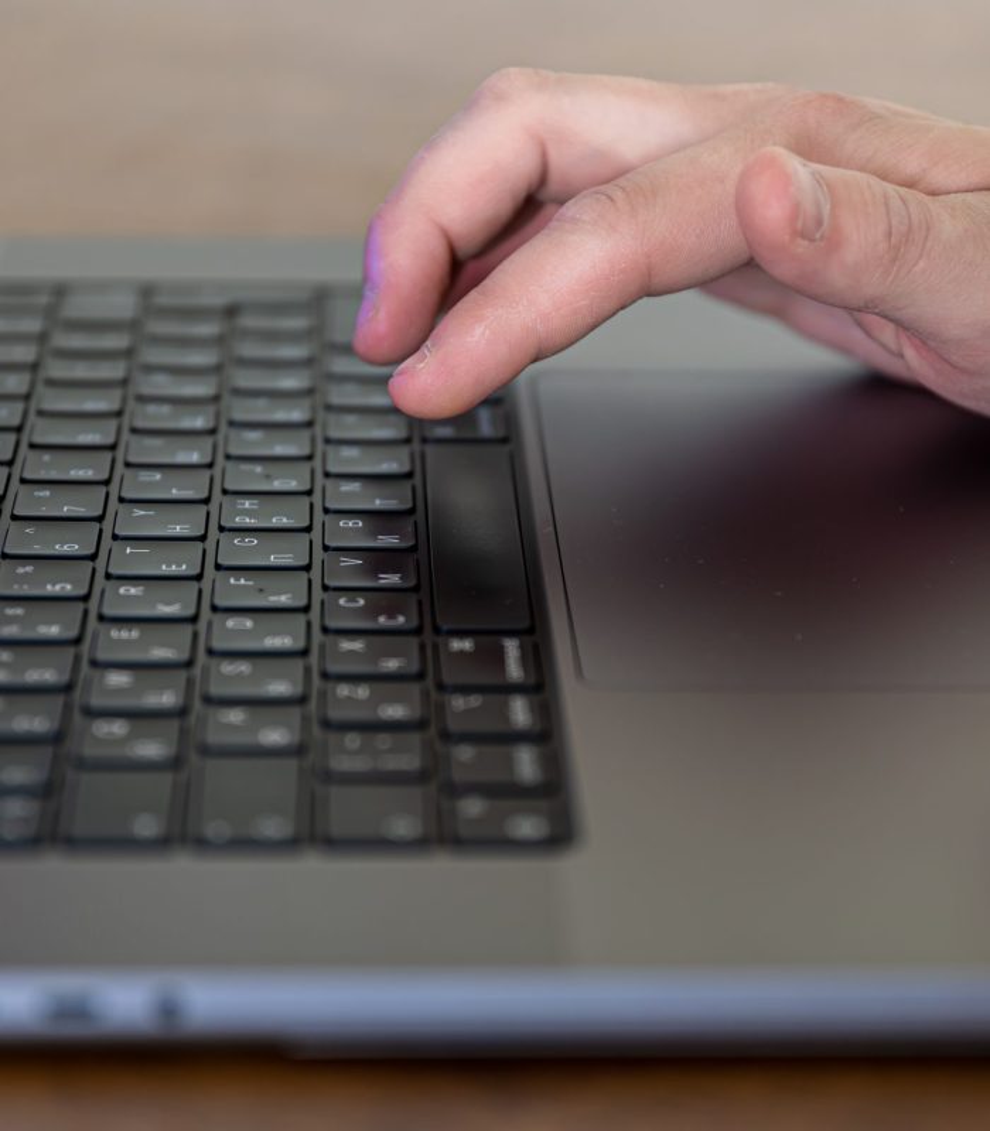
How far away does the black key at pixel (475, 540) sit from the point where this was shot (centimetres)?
40.6
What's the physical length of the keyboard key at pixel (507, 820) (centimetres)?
1.8
